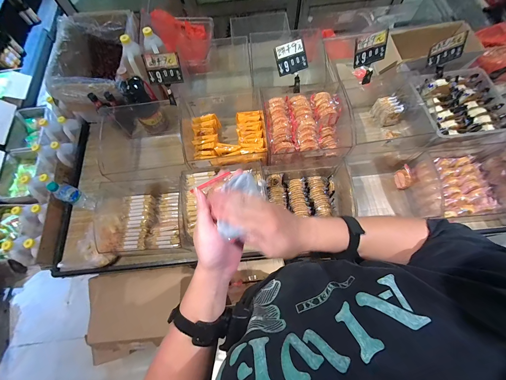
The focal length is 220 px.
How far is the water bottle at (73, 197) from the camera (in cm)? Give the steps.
Opposite edges: (45, 185), (95, 204)
Real span ≈ 21.4 cm
Span in the image = √((95 − 45)² + (204 − 185)²) = 53 px
Depth = focal length × real span / span in the image = 220 × 21.4 / 53 = 88.8 cm
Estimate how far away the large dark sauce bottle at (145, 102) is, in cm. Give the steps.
Opposite edges: (127, 77), (161, 133)
Real span ≈ 26.2 cm
Span in the image = √((161 − 127)² + (133 − 77)²) = 66 px
Depth = focal length × real span / span in the image = 220 × 26.2 / 66 = 87.3 cm
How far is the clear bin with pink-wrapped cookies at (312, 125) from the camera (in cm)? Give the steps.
Opposite edges: (265, 125), (353, 125)
Real span ≈ 33.9 cm
Span in the image = 353 − 265 = 88 px
Depth = focal length × real span / span in the image = 220 × 33.9 / 88 = 84.8 cm
